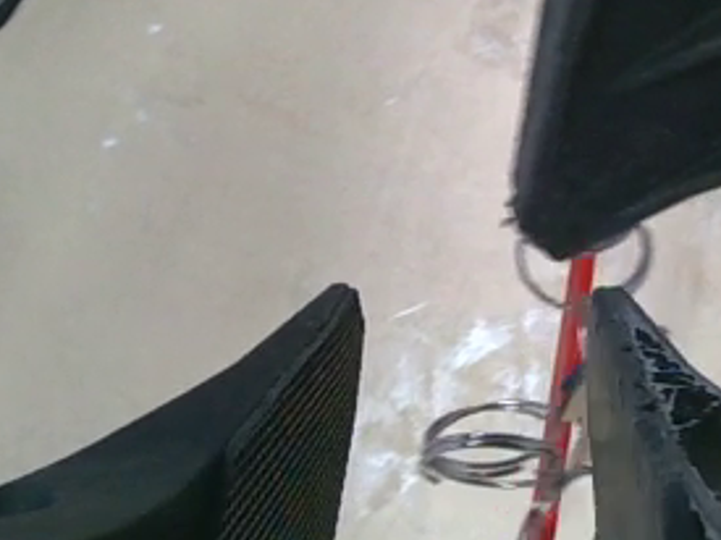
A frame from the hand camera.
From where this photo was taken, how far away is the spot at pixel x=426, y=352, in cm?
50.0

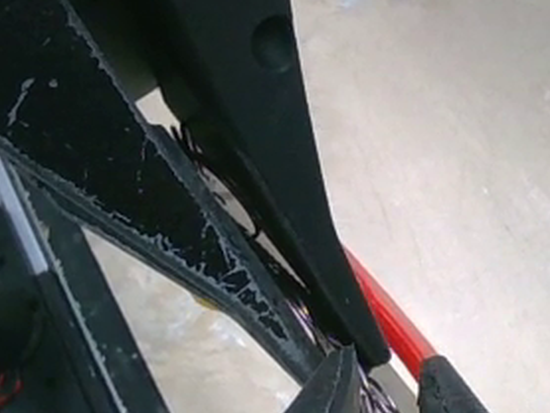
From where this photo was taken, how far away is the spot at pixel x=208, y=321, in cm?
52.4

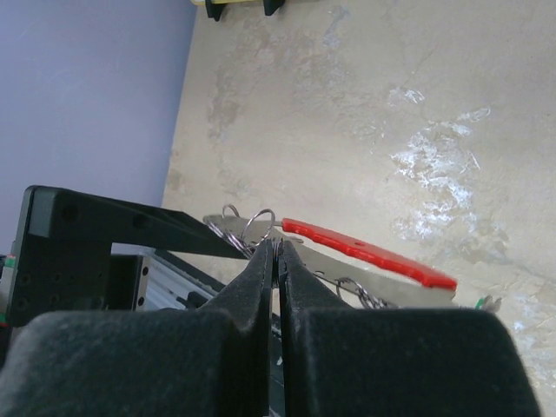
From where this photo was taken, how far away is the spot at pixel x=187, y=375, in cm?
3.1

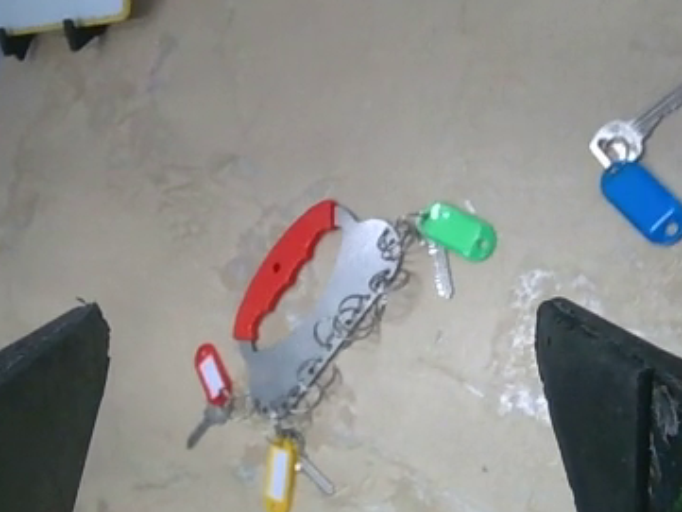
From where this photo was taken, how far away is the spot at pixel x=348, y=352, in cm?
45.2

